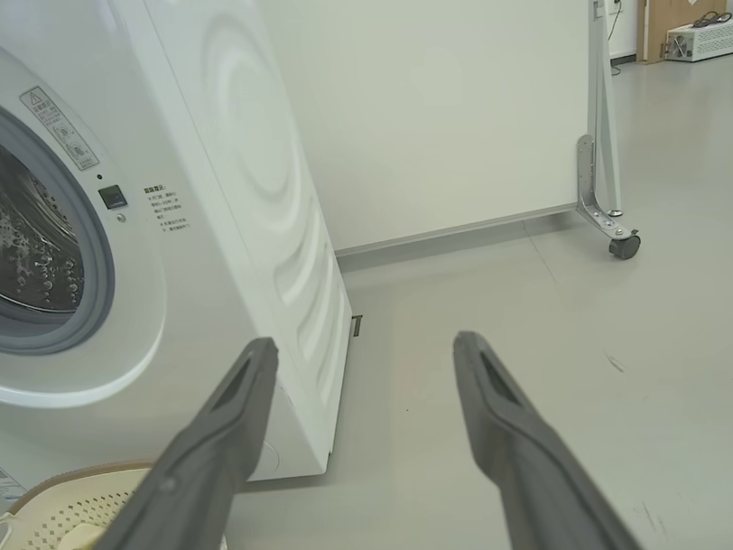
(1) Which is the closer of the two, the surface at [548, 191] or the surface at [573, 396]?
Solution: surface at [573, 396]
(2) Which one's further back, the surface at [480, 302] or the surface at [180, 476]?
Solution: surface at [480, 302]
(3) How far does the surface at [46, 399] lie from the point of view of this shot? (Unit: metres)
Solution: 0.584
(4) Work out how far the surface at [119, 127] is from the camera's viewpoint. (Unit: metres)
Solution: 0.388
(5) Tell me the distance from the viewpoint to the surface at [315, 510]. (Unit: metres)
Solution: 0.602
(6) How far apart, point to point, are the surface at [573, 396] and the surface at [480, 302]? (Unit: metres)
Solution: 0.302
